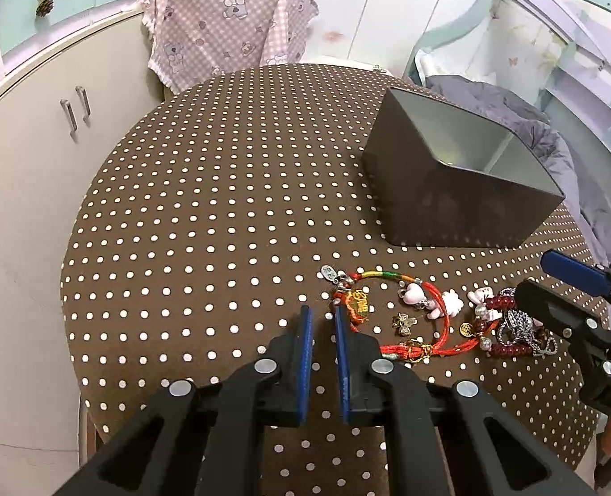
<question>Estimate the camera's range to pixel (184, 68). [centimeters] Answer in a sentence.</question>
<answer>Its depth is about 77.3 centimeters.</answer>
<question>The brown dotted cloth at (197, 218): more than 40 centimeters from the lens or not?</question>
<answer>no</answer>
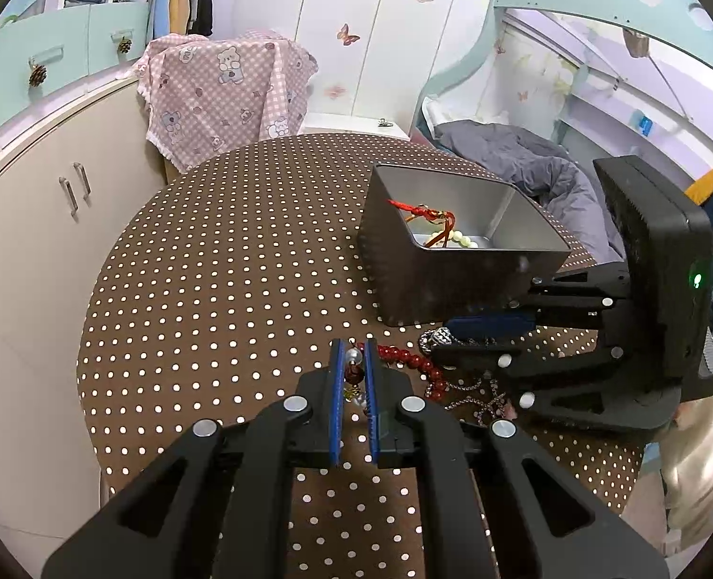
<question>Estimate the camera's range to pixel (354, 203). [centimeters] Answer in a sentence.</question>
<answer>Its depth is about 27.9 centimeters.</answer>
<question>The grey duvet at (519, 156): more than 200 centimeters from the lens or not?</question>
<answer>no</answer>
